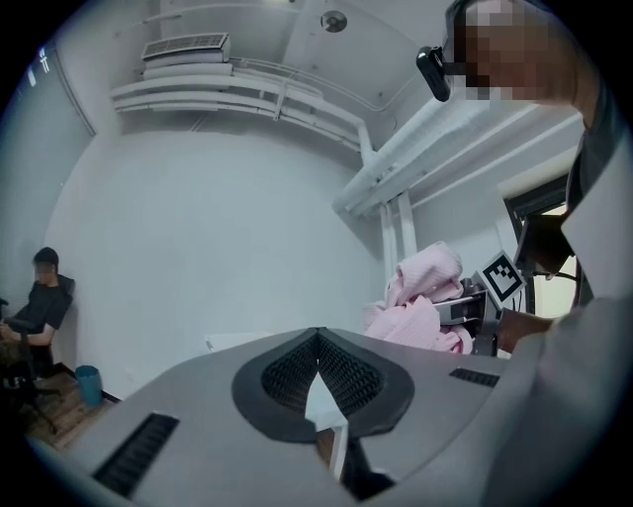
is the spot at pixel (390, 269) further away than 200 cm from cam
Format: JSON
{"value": false}

